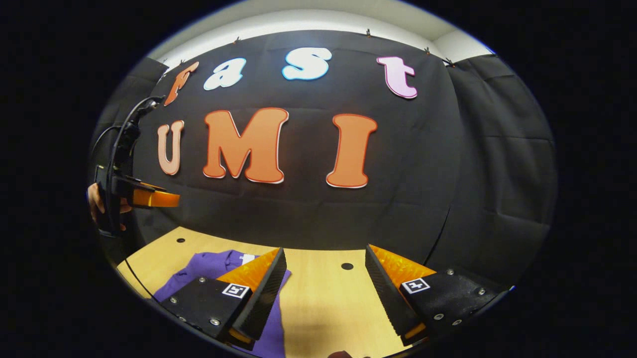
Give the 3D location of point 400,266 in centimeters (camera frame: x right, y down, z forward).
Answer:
(6.1, 7.1, 9.3)

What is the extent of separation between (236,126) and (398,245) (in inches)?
37.80

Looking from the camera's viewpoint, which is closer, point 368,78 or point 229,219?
point 368,78

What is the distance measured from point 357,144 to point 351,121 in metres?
0.10

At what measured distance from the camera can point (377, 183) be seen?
0.60 meters

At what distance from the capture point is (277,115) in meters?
0.49

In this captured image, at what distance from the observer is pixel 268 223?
25.34 inches

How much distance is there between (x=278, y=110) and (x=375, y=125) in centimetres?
35.1

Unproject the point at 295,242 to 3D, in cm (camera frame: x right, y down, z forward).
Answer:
(-11.3, 31.2, 69.2)

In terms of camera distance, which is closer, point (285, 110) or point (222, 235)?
point (285, 110)

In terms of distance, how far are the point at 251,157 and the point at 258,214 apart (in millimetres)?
267

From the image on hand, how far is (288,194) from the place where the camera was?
592 mm

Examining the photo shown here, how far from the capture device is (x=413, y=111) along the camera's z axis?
1.675 ft

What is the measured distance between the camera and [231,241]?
0.68 meters

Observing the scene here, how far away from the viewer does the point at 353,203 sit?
0.62m

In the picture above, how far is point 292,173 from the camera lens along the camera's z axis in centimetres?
56.2

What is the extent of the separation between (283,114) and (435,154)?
0.66m

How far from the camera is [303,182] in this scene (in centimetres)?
57.6

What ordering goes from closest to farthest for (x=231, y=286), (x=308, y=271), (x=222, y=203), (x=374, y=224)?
(x=231, y=286)
(x=308, y=271)
(x=222, y=203)
(x=374, y=224)

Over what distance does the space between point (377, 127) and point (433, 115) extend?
1.008 ft

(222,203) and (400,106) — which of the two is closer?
(400,106)

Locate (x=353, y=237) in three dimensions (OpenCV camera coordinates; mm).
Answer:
(156, 288, 693)

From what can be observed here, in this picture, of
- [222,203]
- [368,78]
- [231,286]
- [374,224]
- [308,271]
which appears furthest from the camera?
[374,224]
